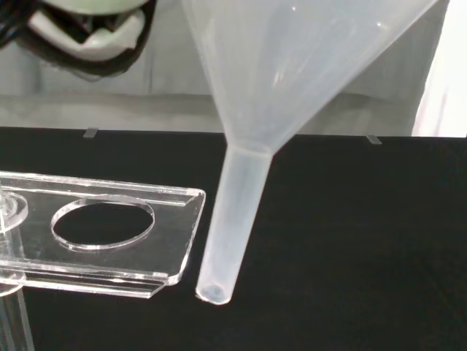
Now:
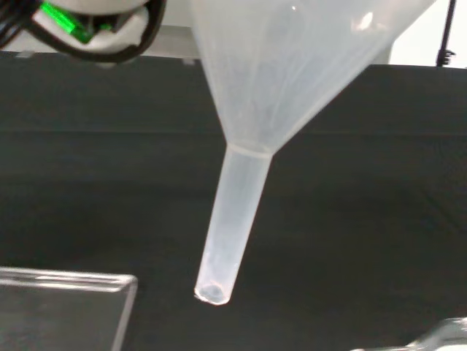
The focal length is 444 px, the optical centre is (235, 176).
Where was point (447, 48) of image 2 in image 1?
out of view
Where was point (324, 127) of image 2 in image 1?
[363, 218]
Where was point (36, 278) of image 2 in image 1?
out of view
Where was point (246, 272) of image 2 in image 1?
out of view
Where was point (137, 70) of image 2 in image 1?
[190, 151]
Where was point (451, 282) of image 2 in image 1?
out of view
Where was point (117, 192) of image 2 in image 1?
[184, 296]
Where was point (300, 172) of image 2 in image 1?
[343, 273]
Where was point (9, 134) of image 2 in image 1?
[89, 230]
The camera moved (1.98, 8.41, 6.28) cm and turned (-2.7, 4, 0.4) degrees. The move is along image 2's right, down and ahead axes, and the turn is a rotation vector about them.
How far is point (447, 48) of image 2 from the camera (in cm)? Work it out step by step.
In image 1: out of view, so can't triangulate
Depth ≈ 109.7 cm
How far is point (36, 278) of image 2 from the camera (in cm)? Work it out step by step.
In image 1: out of view, so can't triangulate
Depth ≈ 28.0 cm
